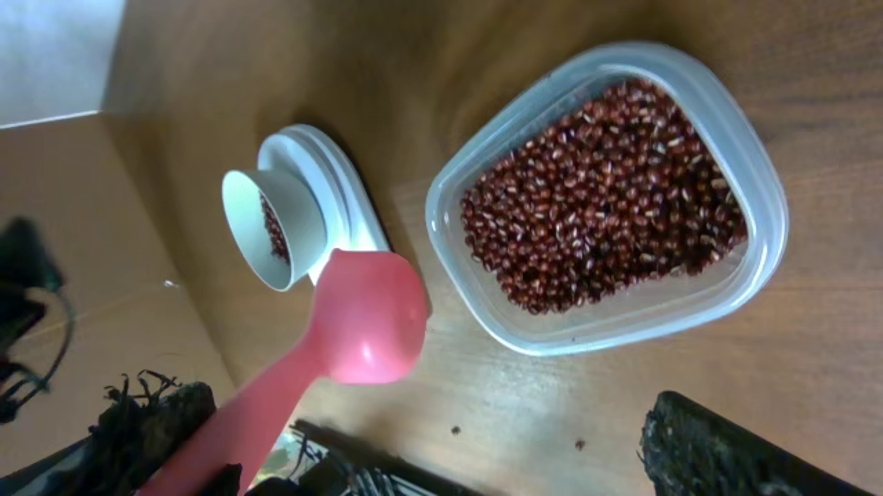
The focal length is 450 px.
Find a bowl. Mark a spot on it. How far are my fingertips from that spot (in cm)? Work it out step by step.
Where the fingertips would meet: at (436, 411), depth ≈ 9.5 cm
Bowl: at (667, 305), depth ≈ 19.0 cm
Ahead = object depth − fingertip depth = 19.0 − 9.5 = 9.5 cm
Right of the fingertips ≈ 9.8 cm
Down from the fingertips ≈ -1.0 cm
Distance = √(ahead² + right² + down²) = √(9.5² + 9.8² + (-1.0)²) = 13.7 cm
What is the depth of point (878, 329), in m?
0.196
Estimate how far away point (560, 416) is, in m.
0.357
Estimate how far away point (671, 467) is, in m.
0.087
